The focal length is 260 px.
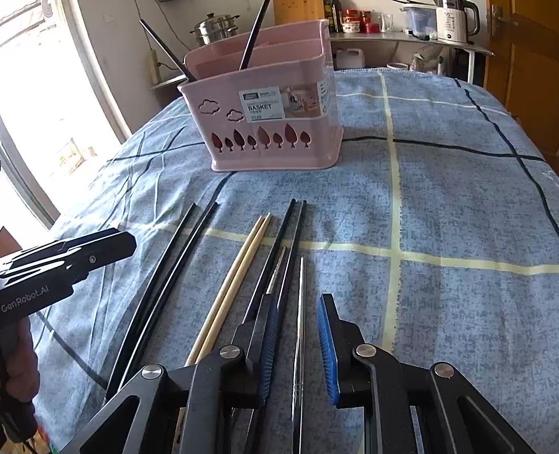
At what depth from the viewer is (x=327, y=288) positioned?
0.157 meters

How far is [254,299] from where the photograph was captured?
0.164 m

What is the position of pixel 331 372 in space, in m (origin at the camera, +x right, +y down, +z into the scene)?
(0.016, 0.047, 0.072)

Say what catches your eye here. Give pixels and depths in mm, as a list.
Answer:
- thin silver metal chopstick (278, 269): 174 mm
- blue-grey checked tablecloth (464, 192): 180 mm

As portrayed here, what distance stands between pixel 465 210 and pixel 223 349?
0.648 ft

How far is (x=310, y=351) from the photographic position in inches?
5.21

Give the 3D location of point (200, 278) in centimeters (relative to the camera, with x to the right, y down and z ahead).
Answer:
(-6.1, 3.9, 18.7)

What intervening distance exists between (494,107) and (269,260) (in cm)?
45.5

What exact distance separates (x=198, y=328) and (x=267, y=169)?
17.3 centimetres

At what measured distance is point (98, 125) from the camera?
126.0cm

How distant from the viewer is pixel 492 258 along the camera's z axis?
5.29 inches

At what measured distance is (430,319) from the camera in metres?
0.125

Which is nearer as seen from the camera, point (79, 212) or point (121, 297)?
point (121, 297)

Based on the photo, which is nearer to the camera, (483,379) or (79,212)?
(483,379)

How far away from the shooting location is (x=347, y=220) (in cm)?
19.2

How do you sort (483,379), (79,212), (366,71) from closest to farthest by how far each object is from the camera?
(483,379) < (79,212) < (366,71)

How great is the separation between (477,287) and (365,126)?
0.228 m

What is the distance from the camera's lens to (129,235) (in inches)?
6.61
